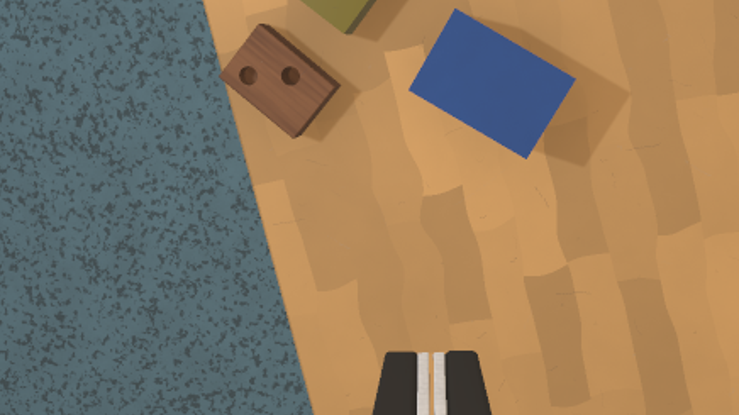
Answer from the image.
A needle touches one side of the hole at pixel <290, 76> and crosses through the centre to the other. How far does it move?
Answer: 12 millimetres.
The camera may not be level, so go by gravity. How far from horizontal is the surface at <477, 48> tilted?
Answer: 0 degrees.
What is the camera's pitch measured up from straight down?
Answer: 16 degrees.
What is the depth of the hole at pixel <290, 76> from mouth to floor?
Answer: 19 millimetres.
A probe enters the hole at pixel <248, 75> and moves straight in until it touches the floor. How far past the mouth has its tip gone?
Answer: 10 millimetres.
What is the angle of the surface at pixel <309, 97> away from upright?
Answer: 89 degrees.
